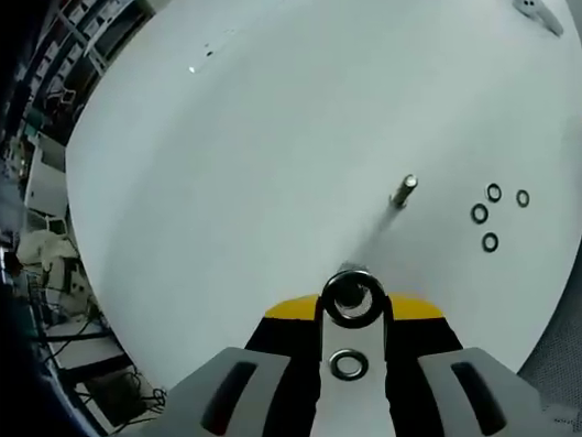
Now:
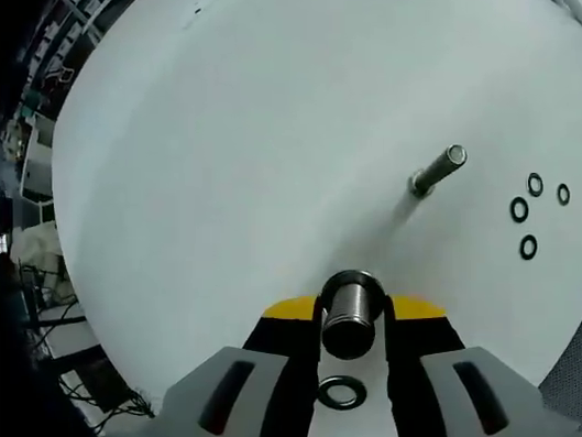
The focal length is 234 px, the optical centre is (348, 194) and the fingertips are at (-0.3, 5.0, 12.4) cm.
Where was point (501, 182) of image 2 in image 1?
[462, 193]
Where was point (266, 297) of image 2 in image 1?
[269, 300]
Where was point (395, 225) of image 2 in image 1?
[379, 232]
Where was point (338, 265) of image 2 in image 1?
[333, 269]
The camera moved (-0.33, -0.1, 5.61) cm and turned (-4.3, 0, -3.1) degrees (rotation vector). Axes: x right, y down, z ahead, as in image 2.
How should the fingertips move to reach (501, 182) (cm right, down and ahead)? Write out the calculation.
Match in image 1: (462, 193)
Lens distortion: too large to triangulate
Depth by eye ≈ 14.1 cm
Right of the camera ≈ 10.9 cm
Down from the camera ≈ -0.9 cm
Offset = (right, down, depth) − fingertips = (10.9, -0.9, 14.1) − (-0.3, 5.0, 12.4) = (11.2, -5.9, 1.7) cm
Between the fingers? no
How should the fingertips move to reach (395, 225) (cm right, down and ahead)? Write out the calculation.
Match in image 1: (379, 232)
Lens distortion: small
With the camera's turn undone = (379, 232) rotated by (4.3, 0, 3.1) degrees = (377, 216)
Disparity in x = 377 − 395 = -18 px
Pixels from centre = 377 − 348 = 29 px
Depth = (focal length × move right − pixels from centre × move ahead) / disparity = (234 × (-0.33) − 29 × 5.61) / (-18) = (-77.22 − 162.69) / (-18) = -239.91 / (-18) = 13.3 cm
Right of the camera = (x − centre x) × depth / focal length = (395 − 348) × 13.3 / 234 = 2.7 cm
Down from the camera = (y − centre y) × depth / focal length = (225 − 194) × 13.3 / 234 = 1.8 cm
Offset = (right, down, depth) − fingertips = (2.7, 1.8, 13.3) − (-0.3, 5.0, 12.4) = (3.0, -3.2, 0.9) cm
Between the fingers? no
